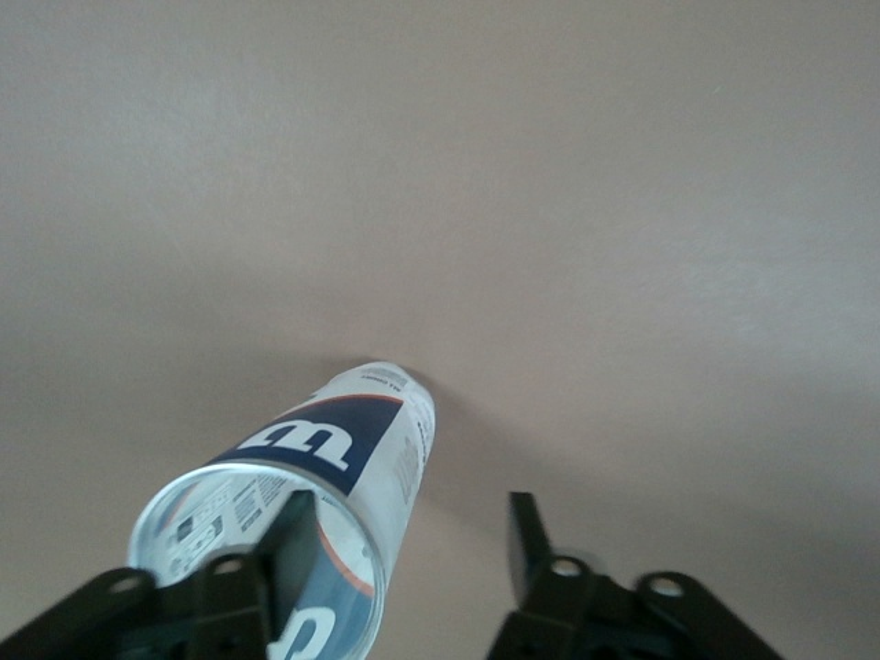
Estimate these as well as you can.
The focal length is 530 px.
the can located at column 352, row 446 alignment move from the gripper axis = 20 mm to the left, 25 mm up.
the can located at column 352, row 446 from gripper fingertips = 34 mm.
